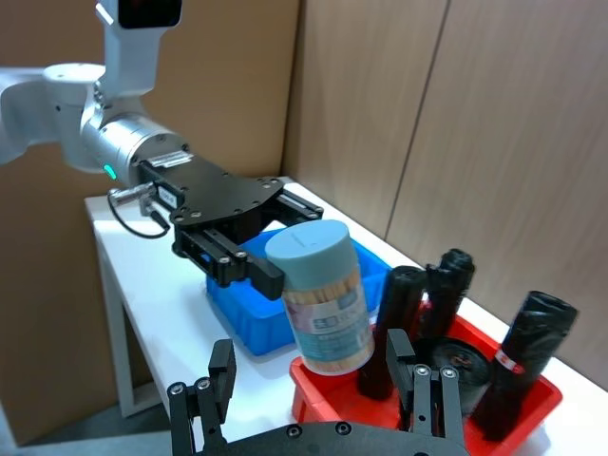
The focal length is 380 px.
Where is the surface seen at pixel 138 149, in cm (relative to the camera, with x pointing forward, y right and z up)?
(26.8, -11.8, 5.7)

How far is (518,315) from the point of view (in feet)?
1.221

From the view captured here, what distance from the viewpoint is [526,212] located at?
1.772 feet

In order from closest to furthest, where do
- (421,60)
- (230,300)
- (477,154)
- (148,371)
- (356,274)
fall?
(356,274) → (230,300) → (477,154) → (421,60) → (148,371)

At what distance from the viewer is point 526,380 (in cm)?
37.5

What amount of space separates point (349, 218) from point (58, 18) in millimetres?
653

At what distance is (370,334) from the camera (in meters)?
0.227

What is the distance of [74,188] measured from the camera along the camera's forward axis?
72.6cm

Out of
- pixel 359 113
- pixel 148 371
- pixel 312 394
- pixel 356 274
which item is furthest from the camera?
pixel 148 371

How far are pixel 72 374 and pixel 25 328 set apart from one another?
0.645 feet

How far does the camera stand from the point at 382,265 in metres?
0.567

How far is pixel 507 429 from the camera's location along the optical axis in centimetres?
39.2

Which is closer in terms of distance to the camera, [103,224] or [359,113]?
[103,224]

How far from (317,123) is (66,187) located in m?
0.548

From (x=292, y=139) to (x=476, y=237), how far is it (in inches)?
21.51

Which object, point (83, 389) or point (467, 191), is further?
point (83, 389)

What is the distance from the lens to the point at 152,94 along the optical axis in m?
0.765

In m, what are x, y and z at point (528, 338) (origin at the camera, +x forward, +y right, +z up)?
(0.362, 0.221, -0.108)

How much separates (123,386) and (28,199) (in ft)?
1.848

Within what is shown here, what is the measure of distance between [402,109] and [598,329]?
17.84 inches

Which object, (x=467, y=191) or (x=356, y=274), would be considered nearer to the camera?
(x=356, y=274)

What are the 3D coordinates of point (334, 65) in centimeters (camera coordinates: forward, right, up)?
(80.7, 7.1, 35.4)

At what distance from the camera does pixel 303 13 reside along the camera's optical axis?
2.798ft
